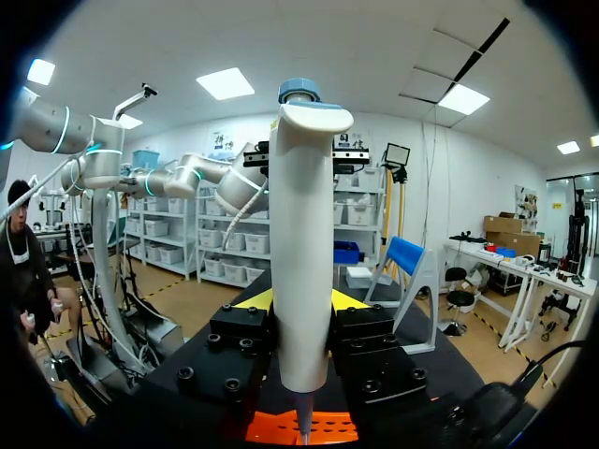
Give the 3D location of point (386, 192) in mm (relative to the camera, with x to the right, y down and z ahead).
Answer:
(900, -282, 2012)

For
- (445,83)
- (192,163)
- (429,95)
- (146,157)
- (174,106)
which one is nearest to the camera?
(192,163)

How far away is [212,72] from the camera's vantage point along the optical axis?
5.354 ft

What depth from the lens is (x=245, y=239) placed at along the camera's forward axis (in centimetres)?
231.2

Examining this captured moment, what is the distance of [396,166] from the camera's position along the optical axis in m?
1.910

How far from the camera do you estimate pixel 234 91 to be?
2079mm

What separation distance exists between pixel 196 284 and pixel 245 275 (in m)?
0.776

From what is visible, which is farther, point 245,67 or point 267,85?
point 267,85

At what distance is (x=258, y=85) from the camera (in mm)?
2031

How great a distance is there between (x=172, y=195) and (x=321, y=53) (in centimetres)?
182.0

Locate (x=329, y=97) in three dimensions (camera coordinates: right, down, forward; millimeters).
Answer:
(355, -1618, 2289)

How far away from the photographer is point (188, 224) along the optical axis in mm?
2764

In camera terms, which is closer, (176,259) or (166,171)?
(166,171)

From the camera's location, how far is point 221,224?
285.8 cm

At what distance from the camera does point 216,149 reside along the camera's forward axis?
289.6cm

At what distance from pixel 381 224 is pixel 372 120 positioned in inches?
61.20

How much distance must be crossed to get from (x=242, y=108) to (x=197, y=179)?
2.502 meters

